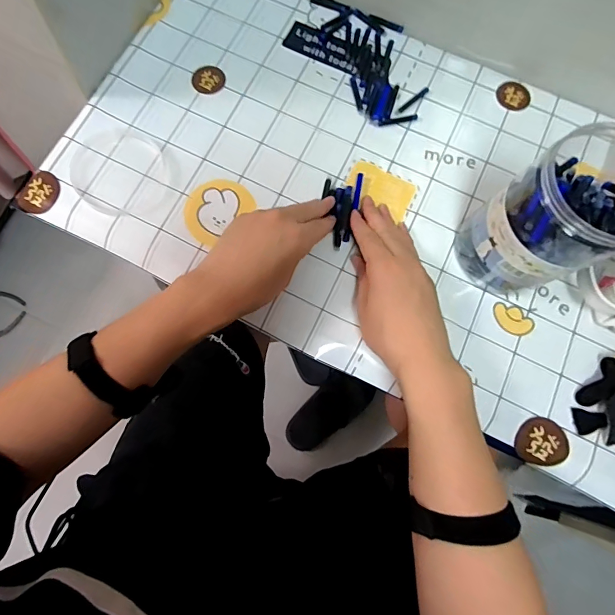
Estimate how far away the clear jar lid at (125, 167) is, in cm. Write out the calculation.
Endpoints: (69, 172), (168, 172)
True span ≈ 11.0 cm
Span in the image = 168 − 69 = 99 px
Focal length ≈ 420 px
Distance = focal length × true span / span in the image = 420 × 11.0 / 99 = 46.7 cm
